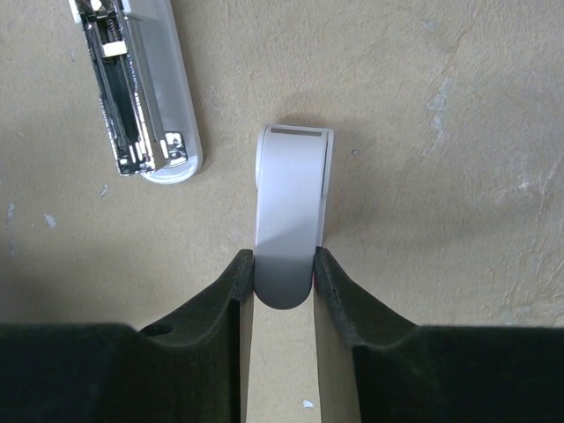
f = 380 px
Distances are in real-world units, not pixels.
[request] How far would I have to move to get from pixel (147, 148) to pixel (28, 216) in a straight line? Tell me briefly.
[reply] 10.0 centimetres or so.
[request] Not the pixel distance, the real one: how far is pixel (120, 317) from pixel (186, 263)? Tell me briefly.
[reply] Somewhere around 5.4 centimetres.
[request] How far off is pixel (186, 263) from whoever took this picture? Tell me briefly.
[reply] 18.8 centimetres, roughly.
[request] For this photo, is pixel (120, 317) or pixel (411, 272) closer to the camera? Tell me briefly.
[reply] pixel (411, 272)
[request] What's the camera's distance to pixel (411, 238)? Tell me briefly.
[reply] Around 16.5 centimetres.
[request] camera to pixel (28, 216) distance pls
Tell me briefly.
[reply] Close to 19.3 centimetres.
